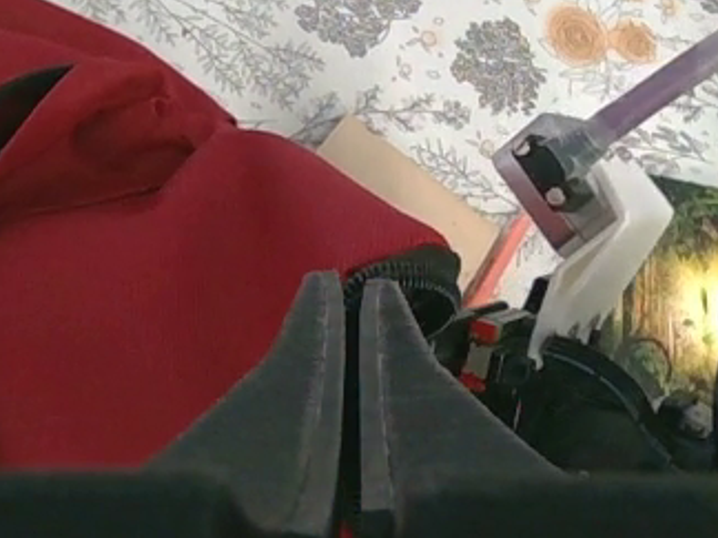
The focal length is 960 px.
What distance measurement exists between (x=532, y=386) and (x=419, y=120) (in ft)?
0.950

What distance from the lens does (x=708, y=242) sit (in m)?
0.554

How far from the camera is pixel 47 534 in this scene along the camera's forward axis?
34 mm

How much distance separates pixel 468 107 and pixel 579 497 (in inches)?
20.63

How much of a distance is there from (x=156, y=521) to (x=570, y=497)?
0.048ft

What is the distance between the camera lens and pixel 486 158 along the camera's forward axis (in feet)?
1.775

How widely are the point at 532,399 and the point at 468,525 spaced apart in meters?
0.241

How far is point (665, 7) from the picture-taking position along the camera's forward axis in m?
0.601

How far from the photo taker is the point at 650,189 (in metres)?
0.276

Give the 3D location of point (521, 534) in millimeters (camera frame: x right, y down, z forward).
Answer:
(6, 9, 33)

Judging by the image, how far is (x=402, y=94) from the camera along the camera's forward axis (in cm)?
53.5

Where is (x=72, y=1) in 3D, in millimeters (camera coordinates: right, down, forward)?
(-151, -142, 493)

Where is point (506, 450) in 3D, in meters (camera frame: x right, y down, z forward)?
(0.013, 0.015, 0.084)

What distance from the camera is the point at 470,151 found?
21.22 inches

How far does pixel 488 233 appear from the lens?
51.3 centimetres

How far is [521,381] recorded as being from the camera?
0.268 meters
